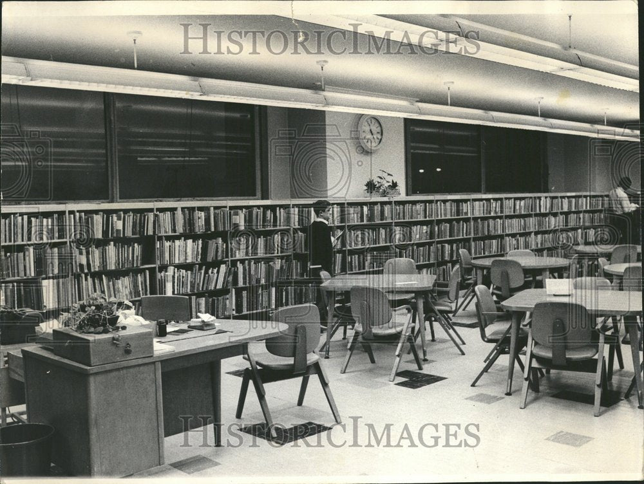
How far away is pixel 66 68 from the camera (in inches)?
220

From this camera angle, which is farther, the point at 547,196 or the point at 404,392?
the point at 547,196

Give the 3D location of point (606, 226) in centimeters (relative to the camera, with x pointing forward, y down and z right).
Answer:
(1552, -40, 716)

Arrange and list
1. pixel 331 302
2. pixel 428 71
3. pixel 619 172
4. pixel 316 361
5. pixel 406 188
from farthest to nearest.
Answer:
pixel 619 172 → pixel 406 188 → pixel 428 71 → pixel 331 302 → pixel 316 361

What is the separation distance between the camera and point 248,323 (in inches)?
182

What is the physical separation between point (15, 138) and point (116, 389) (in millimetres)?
4530

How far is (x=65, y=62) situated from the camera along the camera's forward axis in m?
7.18

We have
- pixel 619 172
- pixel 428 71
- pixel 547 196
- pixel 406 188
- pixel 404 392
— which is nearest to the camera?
pixel 404 392

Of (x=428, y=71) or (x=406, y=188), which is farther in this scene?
(x=406, y=188)

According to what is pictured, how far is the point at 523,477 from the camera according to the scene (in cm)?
365

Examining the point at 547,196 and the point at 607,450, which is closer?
the point at 607,450

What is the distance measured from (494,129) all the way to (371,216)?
496 cm

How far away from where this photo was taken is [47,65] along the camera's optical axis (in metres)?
5.60

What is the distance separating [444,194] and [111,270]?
6848 millimetres

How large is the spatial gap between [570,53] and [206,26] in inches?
144

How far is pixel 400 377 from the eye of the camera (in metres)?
5.98

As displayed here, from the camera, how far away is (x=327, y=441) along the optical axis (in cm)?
435

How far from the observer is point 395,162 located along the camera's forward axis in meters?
10.5

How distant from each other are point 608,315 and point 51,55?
246 inches

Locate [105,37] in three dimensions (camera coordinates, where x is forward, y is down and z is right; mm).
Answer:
(6262, -2078, -2202)

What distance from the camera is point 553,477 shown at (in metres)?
3.60

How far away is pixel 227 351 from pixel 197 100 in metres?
5.36

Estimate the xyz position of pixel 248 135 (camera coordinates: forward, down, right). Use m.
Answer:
(9.16, -1.58, -1.10)
